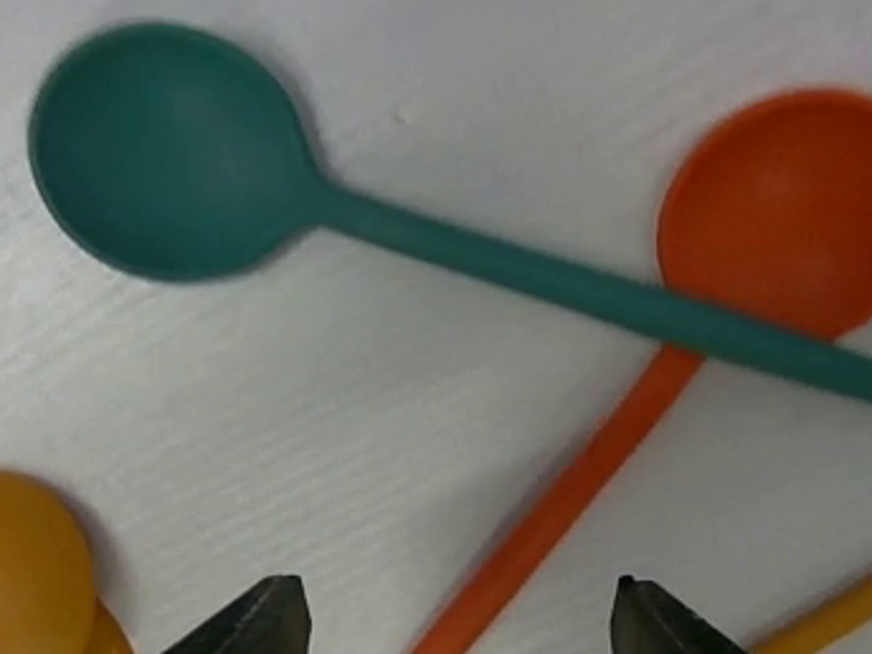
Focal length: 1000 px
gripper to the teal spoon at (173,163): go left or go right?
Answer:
Left.
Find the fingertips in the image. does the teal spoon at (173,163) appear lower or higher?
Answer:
Higher.
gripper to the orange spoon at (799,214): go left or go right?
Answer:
Right.
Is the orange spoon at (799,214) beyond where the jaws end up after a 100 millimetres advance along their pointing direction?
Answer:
Nope.
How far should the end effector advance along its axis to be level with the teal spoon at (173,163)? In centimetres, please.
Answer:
6 centimetres.
